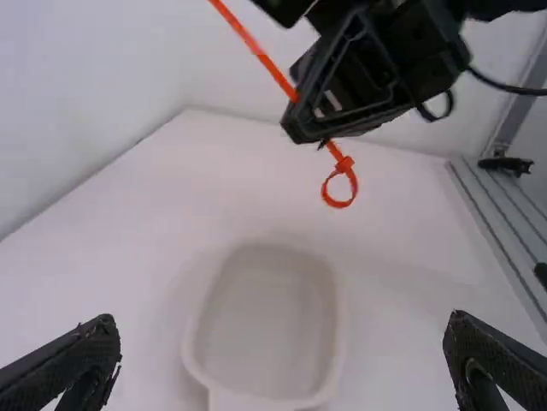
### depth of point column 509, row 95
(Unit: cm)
~72.7 centimetres.

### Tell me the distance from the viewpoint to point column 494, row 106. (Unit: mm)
~759 millimetres.

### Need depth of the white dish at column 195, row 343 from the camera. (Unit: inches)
~11.7 inches.

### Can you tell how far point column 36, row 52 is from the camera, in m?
~0.422 metres.

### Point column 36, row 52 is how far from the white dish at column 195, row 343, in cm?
~41.6 centimetres.

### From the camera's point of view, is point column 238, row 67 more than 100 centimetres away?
No.

